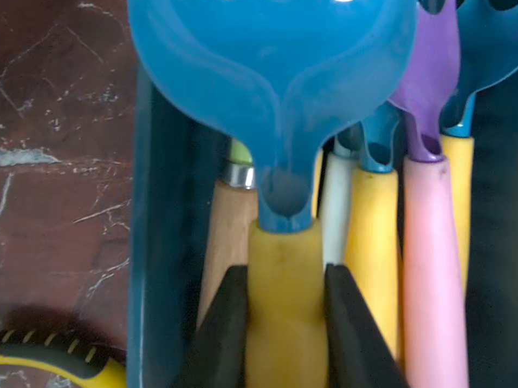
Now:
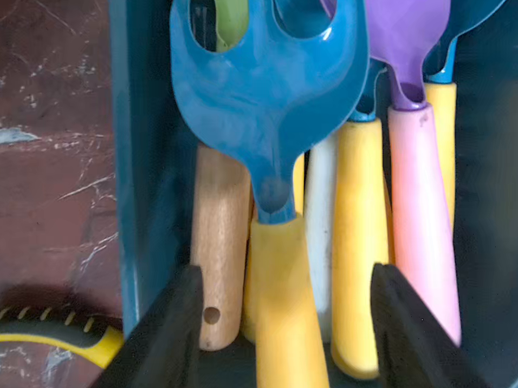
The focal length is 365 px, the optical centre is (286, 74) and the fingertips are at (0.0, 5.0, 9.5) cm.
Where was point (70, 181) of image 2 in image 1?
[84, 206]
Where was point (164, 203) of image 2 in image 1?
[172, 238]
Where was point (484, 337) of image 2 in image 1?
out of view
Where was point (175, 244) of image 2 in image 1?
[182, 282]
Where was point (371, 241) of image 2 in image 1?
[381, 294]
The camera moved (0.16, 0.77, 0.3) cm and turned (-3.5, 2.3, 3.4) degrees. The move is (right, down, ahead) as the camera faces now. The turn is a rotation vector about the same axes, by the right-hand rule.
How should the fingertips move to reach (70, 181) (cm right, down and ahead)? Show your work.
Match in image 1: (84, 206)
Lens distortion: small, but non-square pixels can throw off triangulation
Depth by eye ≈ 18.4 cm
Right of the camera ≈ -10.9 cm
Down from the camera ≈ 5.1 cm
From the fingertips = (right, down, depth) - fingertips = (-10.9, 5.1, 18.4) - (0.0, 5.0, 9.5) = (-10.9, 0.1, 8.9) cm
Between the fingers? no
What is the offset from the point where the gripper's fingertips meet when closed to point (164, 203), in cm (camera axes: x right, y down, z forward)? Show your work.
Match in image 1: (172, 238)
Lens distortion: small, but non-square pixels can throw off triangulation
Depth by eye ≈ 14.7 cm
Right of the camera ≈ -4.9 cm
Down from the camera ≈ 4.9 cm
From the fingertips = (right, down, depth) - fingertips = (-4.9, 4.9, 14.7) - (0.0, 5.0, 9.5) = (-4.9, -0.1, 5.2) cm
Between the fingers? no
